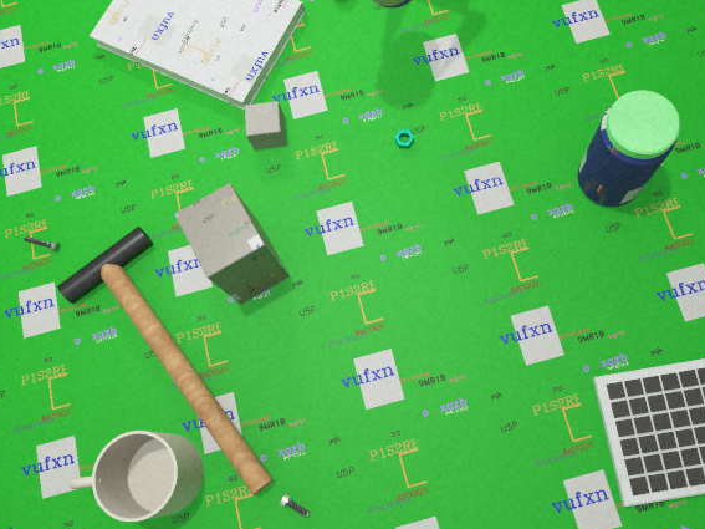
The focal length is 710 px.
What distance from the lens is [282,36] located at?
34.44 inches

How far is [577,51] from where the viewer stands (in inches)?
33.19

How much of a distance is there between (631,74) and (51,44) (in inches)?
28.61

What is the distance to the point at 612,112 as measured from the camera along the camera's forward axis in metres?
0.664

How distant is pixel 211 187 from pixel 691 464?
1.981 feet

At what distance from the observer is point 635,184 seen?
0.719 metres

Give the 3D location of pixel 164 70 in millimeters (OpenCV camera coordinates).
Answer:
(-231, -239, 883)

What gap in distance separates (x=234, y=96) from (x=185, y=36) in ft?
0.350

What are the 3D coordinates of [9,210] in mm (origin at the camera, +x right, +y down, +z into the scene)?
(-409, -64, 869)

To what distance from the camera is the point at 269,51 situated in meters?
0.863

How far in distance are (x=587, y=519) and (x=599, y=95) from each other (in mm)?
478

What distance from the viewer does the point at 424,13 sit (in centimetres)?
88.0

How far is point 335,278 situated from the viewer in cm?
80.1

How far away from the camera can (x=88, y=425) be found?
78.8 centimetres

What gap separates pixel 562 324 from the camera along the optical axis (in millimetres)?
759

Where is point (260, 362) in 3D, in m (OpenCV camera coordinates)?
(-0.101, 0.108, 0.785)

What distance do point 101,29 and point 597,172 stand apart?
62.6 cm
